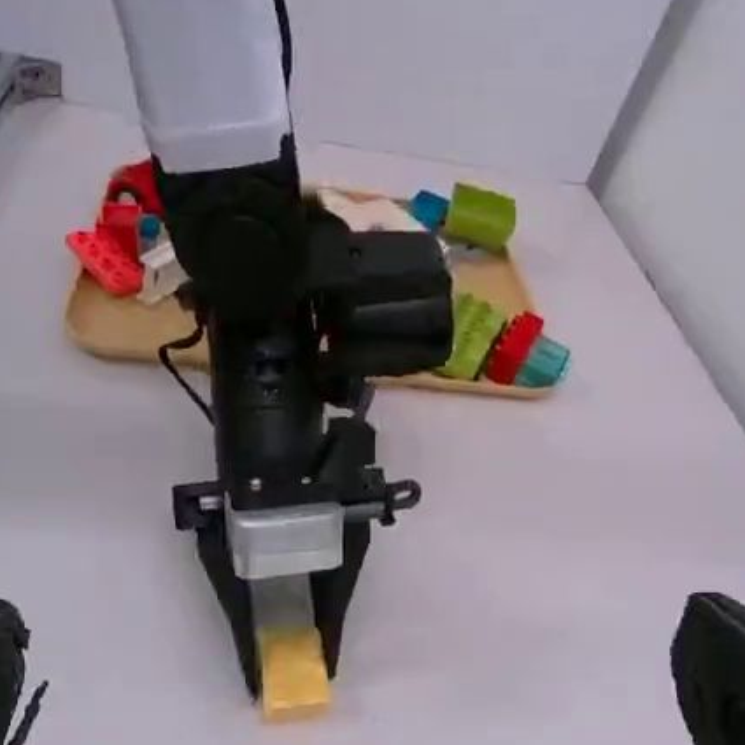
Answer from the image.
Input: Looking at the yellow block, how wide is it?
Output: From the image, the width of the yellow block is estimated at 3.0 cm.
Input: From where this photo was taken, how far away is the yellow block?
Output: The distance from the camera to the yellow block is 33.1 cm.
